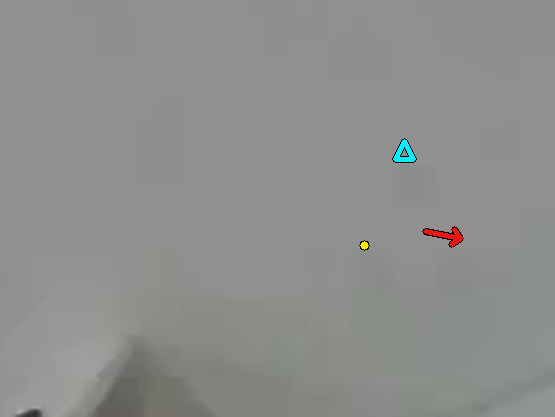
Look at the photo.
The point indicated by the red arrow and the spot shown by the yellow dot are 7.7 centimetres apart.
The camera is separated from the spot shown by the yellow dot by 73.4 centimetres.
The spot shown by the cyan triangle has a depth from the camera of 71.1 centimetres.
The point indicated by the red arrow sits 72.2 centimetres from the camera.
